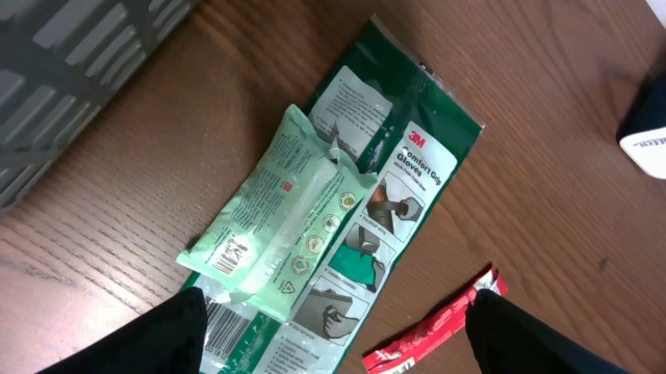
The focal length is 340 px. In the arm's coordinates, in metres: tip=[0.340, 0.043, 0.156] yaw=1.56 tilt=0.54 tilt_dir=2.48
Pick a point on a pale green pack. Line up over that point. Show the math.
Pale green pack: pixel (260, 247)
Going straight down, the gripper lands at: (263, 232)
Error right in the picture ~ -0.001 m
Error up in the picture ~ -0.010 m
Picture right, in the arm's axes = (cos(yaw), sin(yaw)) = (cos(1.56), sin(1.56)) = (0.011, 1.000)
Picture up, in the arm's axes = (-sin(yaw), cos(yaw)) = (-1.000, 0.011)
Move = error right * picture right + error up * picture up = -0.001 * (0.011, 1.000) + (-0.010) * (-1.000, 0.011) = (0.010, -0.001) m
Goal = tip + move = (0.340, 0.043) + (0.010, -0.001) = (0.350, 0.042) m
Distance to move = sqrt(0.010**2 + (-0.001)**2) = 0.010 m
Lined up before moving (within 0.02 m)? 0.010 < 0.02, so yes
